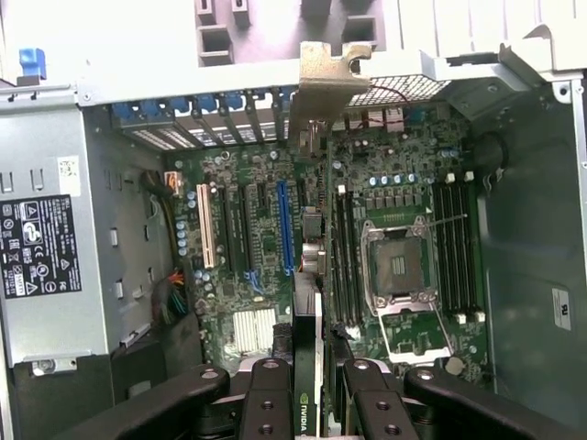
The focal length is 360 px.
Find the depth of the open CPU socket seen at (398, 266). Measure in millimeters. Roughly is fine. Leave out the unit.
383

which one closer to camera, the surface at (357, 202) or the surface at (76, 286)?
surface at (76, 286)

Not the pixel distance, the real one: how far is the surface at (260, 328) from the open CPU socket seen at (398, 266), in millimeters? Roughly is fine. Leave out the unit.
160

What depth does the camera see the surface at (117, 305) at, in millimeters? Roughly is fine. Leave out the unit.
257

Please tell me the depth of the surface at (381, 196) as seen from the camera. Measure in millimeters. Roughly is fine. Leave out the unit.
382

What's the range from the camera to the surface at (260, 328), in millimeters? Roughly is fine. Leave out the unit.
379

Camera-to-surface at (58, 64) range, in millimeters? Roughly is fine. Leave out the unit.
385

